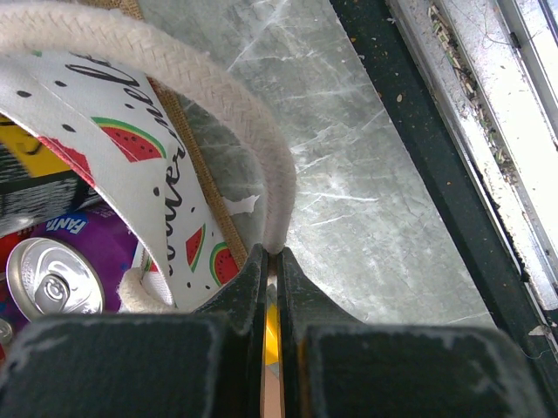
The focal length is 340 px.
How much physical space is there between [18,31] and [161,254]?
7.9cm

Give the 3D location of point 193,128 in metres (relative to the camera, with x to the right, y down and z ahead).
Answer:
(-0.061, -0.059, 0.243)

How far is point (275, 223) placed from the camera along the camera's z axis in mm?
115

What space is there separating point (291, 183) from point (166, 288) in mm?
76

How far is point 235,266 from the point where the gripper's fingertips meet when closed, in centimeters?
10.2

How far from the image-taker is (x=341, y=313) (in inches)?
3.58

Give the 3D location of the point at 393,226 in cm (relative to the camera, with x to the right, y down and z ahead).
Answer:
(7.8, 1.0, 22.9)

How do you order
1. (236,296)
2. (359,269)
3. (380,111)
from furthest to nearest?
(359,269)
(380,111)
(236,296)

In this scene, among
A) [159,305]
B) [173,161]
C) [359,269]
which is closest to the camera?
[159,305]

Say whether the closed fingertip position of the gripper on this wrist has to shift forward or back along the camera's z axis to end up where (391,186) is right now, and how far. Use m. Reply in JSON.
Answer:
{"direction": "forward", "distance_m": 0.073}

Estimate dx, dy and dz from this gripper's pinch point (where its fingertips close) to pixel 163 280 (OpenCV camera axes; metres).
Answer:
(-0.047, 0.009, -0.013)

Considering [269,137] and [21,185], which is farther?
[21,185]

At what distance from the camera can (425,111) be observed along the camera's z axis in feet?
0.723

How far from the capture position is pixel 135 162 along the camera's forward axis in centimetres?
13.2

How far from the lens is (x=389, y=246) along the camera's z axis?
0.765 ft

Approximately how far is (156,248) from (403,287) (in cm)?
17.9

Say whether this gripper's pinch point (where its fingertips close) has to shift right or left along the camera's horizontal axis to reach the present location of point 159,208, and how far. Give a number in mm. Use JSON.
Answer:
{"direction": "left", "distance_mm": 49}

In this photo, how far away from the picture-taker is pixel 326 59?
210mm

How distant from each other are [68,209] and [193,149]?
0.097 metres

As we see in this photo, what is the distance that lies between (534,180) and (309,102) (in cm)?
14.4

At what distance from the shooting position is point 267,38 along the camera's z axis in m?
0.214

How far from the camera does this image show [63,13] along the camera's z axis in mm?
72

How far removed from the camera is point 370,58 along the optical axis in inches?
8.56

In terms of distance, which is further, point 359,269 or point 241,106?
point 359,269

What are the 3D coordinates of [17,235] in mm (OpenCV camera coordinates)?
(-136, 13, 176)

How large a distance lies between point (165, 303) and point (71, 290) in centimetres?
5.3

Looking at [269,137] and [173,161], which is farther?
[173,161]
